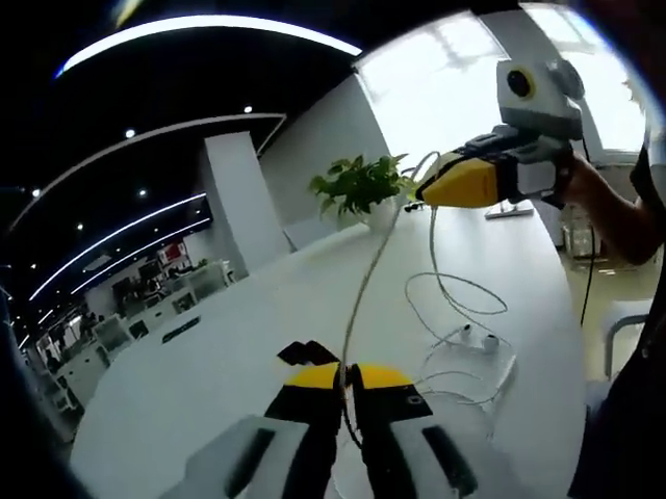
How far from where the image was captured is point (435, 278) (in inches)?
12.48

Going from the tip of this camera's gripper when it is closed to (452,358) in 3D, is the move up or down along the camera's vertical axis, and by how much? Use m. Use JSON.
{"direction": "down", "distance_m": 0.030}

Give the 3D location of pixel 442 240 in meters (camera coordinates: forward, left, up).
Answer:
(0.477, -0.234, 0.052)

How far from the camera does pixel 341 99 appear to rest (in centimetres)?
223.6

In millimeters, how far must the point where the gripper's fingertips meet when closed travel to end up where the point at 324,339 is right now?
153

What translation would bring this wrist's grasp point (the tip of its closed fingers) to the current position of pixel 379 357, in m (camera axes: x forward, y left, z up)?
(0.074, -0.038, -0.041)

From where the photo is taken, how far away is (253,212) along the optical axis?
9.156 feet

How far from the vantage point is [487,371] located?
0.125m

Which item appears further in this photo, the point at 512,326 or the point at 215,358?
the point at 215,358

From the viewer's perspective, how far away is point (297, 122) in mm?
2809

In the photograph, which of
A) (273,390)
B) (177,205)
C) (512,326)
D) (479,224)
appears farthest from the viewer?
(177,205)

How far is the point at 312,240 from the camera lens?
60.40 inches

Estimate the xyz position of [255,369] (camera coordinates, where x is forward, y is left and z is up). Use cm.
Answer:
(24.3, 11.3, -13.7)

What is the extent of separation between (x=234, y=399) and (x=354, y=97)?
2.935 metres

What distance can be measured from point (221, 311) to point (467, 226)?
746mm

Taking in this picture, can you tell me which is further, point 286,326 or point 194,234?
point 194,234

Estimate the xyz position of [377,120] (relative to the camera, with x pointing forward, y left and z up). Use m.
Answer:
(2.119, -0.393, 1.645)

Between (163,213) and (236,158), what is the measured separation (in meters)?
2.949

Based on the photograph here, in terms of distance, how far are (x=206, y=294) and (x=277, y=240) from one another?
1.362 m

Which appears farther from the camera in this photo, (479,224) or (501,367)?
(479,224)

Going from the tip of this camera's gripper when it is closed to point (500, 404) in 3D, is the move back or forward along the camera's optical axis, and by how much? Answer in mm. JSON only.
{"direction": "back", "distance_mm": 32}

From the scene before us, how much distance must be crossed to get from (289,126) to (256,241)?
191.4 centimetres

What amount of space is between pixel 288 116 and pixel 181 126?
1704 mm

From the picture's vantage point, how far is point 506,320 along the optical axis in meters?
0.163

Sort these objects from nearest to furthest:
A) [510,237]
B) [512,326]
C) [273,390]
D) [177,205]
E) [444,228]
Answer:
[512,326] < [273,390] < [510,237] < [444,228] < [177,205]

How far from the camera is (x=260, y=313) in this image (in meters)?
0.448

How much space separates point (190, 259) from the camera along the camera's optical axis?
4255mm
